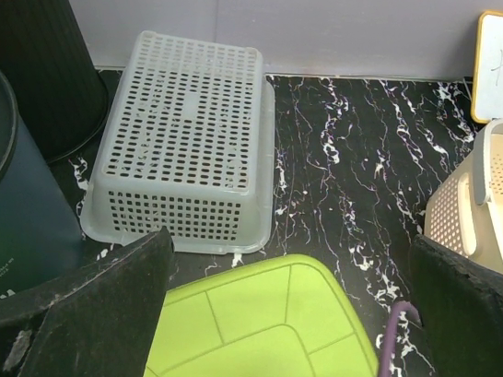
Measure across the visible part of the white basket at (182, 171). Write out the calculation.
Physical size ~ 25.4 cm
Opposite edges: (104, 133), (273, 154)
Size in the image = sqrt((273 - 104)**2 + (154 - 133)**2) = 170 px
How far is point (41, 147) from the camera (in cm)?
54.5
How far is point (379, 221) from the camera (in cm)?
64.5
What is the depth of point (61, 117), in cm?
53.4
